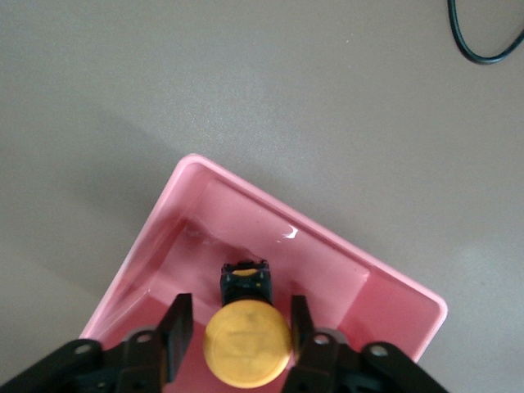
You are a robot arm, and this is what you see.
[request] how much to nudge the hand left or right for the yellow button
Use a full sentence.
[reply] Laterally, the yellow button lies away from the gripper tips by 0.3 centimetres right.
